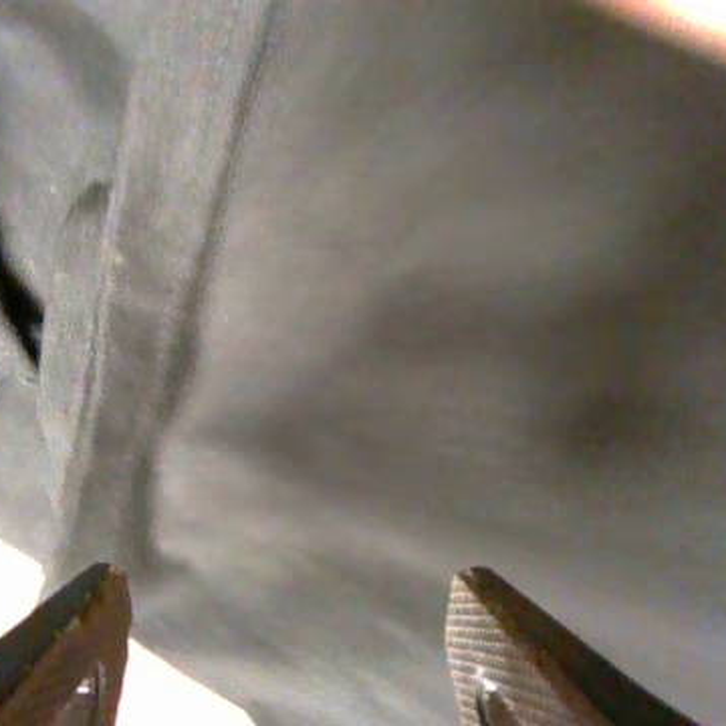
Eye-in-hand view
For a straight-on approach to the dark fabric located at (545, 359), shift the end effector 5.0 centimeters to the right and 1.8 centimeters up.
Projected onto the approach axis, the distance from the fingertips to the dark fabric located at (545, 359) comes to 4.4 centimeters.
